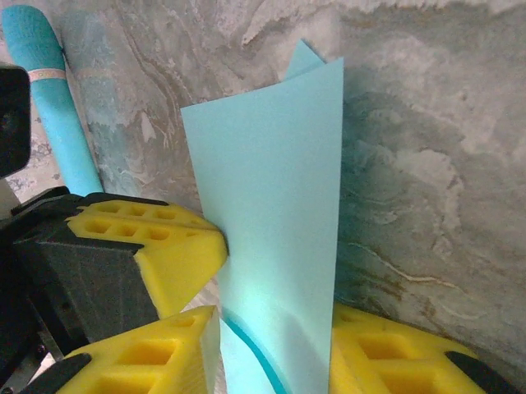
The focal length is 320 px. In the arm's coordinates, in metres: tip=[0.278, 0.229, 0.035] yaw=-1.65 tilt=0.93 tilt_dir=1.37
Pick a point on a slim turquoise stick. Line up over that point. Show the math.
Slim turquoise stick: pixel (49, 98)
Going straight down, the gripper lands at: (293, 305)
Gap right in the picture ≈ -0.322 m
Gap up in the picture ≈ 0.055 m
Picture right, in the arm's axes = (cos(yaw), sin(yaw)) = (cos(-1.65), sin(-1.65)) = (-0.079, -0.997)
Picture up, in the arm's axes = (-sin(yaw), cos(yaw)) = (0.997, -0.079)
Move = gap right * picture right + gap up * picture up = -0.322 * (-0.079, -0.997) + 0.055 * (0.997, -0.079) = (0.080, 0.317) m
Goal = tip + move = (0.278, 0.229) + (0.080, 0.317) = (0.358, 0.546) m
Distance to move = sqrt(0.080^2 + 0.317^2) = 0.327 m
Lined up already (within 0.02 m)? 0.327 >= 0.02, so no
